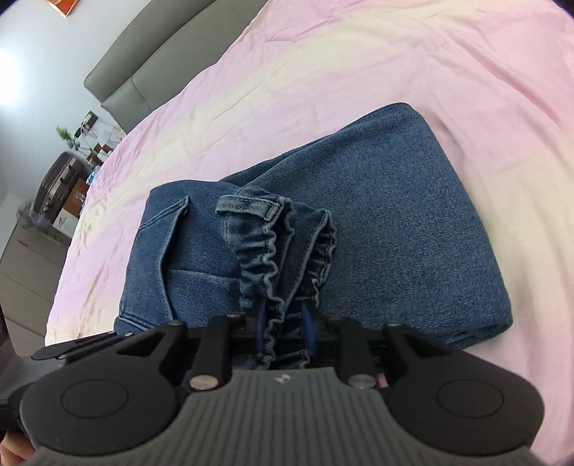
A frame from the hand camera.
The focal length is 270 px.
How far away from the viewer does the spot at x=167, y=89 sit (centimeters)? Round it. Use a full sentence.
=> From the viewpoint of this photo, the spot at x=167, y=89 is 103 cm away.
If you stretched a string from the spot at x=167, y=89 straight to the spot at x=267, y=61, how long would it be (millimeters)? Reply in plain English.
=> Straight-line distance, the spot at x=167, y=89 to the spot at x=267, y=61: 781 mm.
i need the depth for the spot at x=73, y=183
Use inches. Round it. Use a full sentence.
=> The depth of the spot at x=73, y=183 is 63 in.
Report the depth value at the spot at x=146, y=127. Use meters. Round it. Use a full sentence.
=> The camera is separated from the spot at x=146, y=127 by 0.83 m.
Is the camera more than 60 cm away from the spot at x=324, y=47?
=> no
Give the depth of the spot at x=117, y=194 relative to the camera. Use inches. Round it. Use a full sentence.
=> The depth of the spot at x=117, y=194 is 29 in.
